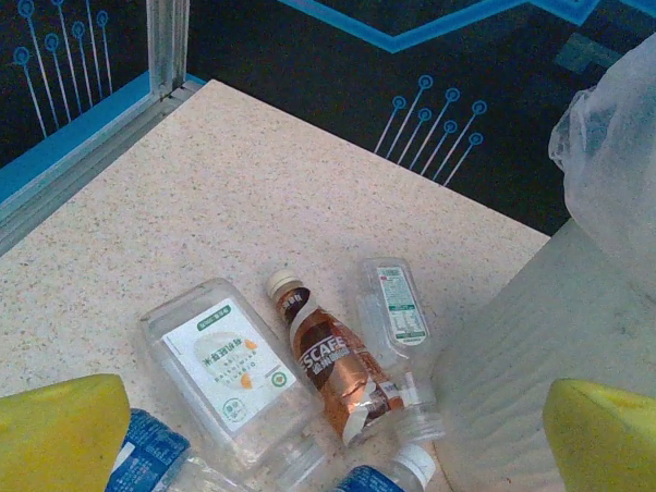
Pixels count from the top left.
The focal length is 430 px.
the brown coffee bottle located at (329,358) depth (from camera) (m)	0.335
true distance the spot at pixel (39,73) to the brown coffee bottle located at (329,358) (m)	0.399
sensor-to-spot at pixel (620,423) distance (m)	0.069
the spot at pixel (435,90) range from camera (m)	0.523
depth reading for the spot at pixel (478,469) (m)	0.313
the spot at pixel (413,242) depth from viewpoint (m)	0.521
